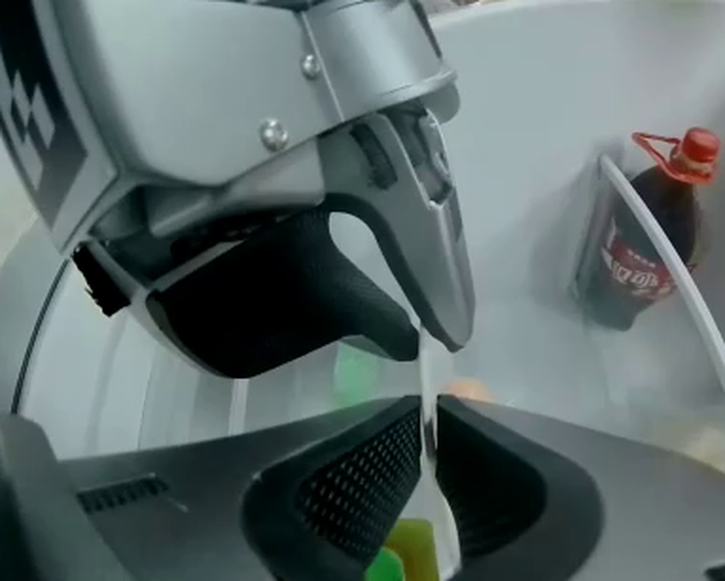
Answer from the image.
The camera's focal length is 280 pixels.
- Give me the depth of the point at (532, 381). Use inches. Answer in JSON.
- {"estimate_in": 14.9}
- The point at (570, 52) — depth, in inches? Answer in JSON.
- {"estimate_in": 4.9}
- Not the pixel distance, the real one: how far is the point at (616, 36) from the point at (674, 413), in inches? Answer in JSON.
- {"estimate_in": 15.8}
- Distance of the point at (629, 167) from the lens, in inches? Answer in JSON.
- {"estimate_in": 7.5}
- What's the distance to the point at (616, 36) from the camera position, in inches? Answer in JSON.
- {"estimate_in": 4.0}
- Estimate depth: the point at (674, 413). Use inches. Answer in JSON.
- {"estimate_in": 8.0}
